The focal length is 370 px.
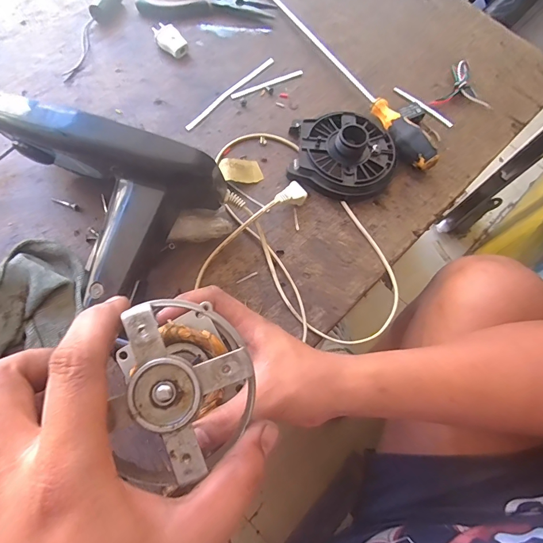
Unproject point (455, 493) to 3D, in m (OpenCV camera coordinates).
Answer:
(0.200, 0.244, 0.410)

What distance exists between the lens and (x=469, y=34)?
22.39 inches

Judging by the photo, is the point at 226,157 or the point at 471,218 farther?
the point at 471,218

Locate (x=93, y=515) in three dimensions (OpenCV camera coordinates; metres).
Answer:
(-0.062, 0.085, 0.120)

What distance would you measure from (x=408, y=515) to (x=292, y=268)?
31.1 cm

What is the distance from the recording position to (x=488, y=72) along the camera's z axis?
54.7 centimetres

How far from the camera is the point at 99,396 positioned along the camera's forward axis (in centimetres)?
14.0

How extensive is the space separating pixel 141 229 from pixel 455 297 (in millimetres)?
319

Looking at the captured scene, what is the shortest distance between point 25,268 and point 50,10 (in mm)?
406

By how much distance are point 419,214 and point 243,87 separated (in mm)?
277

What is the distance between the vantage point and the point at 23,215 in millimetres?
398

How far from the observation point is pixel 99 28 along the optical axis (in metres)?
0.504

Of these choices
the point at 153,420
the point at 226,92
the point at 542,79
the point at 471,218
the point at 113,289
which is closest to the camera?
the point at 153,420

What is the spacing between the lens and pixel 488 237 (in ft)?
3.320

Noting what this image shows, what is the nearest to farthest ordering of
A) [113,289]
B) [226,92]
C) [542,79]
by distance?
[113,289] < [226,92] < [542,79]

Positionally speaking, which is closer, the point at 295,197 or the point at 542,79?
the point at 295,197

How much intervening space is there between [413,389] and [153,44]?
52.5 cm

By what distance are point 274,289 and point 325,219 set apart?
0.350 feet

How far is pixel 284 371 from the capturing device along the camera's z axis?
0.877 ft

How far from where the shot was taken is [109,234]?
34.0 centimetres

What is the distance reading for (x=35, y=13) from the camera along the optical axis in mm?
501

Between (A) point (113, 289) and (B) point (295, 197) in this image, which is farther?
(B) point (295, 197)

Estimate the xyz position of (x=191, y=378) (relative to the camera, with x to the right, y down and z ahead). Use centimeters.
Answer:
(-3.7, 4.9, 16.4)
